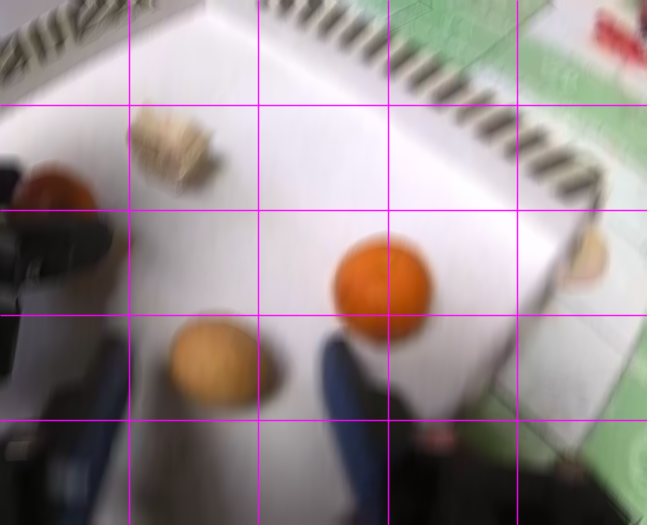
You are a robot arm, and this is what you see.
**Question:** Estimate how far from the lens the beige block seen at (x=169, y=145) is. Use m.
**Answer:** 0.159 m

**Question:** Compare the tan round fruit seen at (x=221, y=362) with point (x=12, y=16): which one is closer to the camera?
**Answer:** the tan round fruit seen at (x=221, y=362)

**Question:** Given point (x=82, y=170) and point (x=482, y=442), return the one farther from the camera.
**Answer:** point (x=82, y=170)

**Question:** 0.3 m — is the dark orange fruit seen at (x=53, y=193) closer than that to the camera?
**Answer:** yes

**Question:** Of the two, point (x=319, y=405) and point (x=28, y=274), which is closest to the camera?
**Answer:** point (x=28, y=274)

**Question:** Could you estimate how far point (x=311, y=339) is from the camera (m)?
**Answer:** 0.150 m

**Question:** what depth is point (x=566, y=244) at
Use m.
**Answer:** 0.154 m

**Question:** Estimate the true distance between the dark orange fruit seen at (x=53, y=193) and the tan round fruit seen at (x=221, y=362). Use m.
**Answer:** 0.078 m

